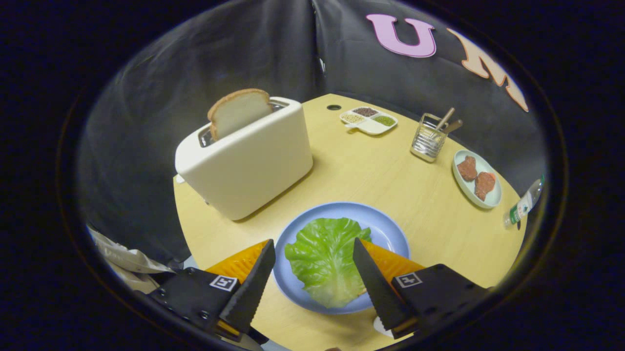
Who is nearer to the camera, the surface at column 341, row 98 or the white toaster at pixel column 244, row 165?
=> The white toaster at pixel column 244, row 165.
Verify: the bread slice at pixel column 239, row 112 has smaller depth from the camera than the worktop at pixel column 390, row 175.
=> Yes.
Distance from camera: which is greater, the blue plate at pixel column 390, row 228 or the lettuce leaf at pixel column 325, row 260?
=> The blue plate.
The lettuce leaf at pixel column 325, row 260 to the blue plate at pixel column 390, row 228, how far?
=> Approx. 0.113 metres.
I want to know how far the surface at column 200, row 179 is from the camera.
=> Approx. 0.162 metres.
